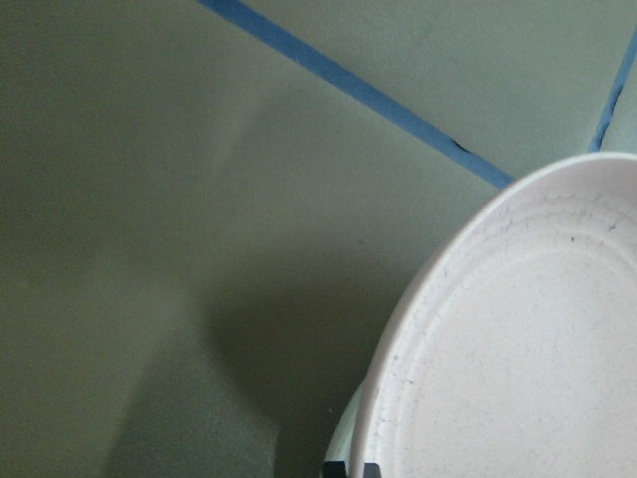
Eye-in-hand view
Operator: Roughly how far is the surface at (215, 442) from the surface at (45, 429) in the actual scene (cm)?
Robot: 7 centimeters
Operator: How far from the camera would you say the surface at (166, 220) is (cm)?
Robot: 19 centimeters
Operator: Judging from the image, how far is the surface at (603, 166) from the surface at (32, 42) (cm)?
Robot: 22 centimeters
Operator: Is the surface at (45, 429) out past 10 centimeters from the camera?
Robot: yes
